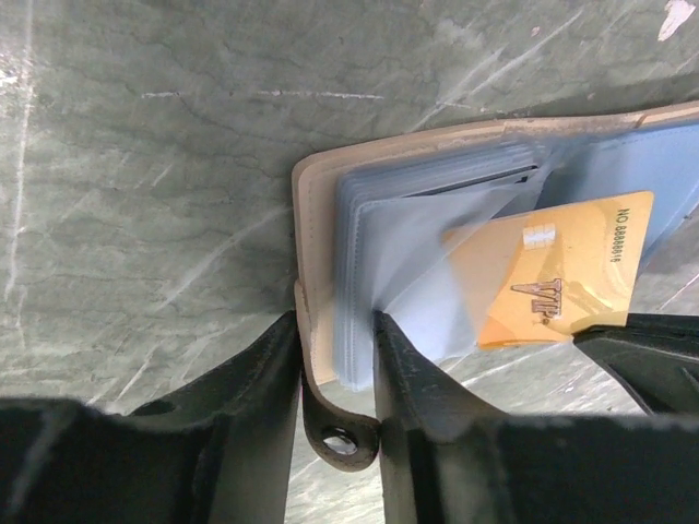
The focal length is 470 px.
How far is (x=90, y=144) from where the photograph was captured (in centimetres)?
9.4

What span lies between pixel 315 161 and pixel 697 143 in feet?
0.416

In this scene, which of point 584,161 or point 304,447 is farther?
point 304,447

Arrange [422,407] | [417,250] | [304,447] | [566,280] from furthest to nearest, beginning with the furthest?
[304,447]
[566,280]
[417,250]
[422,407]

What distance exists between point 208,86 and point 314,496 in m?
0.260

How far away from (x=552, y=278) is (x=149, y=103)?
0.422 feet

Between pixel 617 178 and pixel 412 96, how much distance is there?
0.080 meters

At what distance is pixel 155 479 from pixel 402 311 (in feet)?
0.354

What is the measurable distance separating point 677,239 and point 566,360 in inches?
3.77

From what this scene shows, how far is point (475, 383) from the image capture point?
252mm

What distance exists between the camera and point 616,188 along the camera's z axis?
151mm

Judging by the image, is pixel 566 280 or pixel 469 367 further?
pixel 469 367

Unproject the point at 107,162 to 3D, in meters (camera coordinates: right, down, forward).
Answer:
(-0.050, -0.021, 0.098)

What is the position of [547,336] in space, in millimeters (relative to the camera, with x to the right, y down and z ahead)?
(75, 28, 177)

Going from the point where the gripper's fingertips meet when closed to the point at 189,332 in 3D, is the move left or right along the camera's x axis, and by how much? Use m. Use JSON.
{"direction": "left", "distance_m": 0.044}

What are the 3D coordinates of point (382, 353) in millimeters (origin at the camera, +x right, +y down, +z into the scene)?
(8, 21, 106)

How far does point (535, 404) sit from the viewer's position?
317 mm

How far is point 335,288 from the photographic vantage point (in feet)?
0.461

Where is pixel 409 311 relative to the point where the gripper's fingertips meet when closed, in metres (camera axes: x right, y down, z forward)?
(0.023, -0.003, 0.001)

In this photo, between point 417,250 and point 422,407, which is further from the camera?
point 417,250

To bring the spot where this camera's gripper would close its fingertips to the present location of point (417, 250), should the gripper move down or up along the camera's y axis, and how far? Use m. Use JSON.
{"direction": "up", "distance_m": 0.022}

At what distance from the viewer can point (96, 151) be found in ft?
0.312

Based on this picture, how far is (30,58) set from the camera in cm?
8.0

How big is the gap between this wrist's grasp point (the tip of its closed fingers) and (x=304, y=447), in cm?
11.0

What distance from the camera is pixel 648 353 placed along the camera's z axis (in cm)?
16.6

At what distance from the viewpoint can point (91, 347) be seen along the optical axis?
0.433 ft

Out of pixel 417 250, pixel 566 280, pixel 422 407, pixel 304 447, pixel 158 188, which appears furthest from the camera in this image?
pixel 304 447
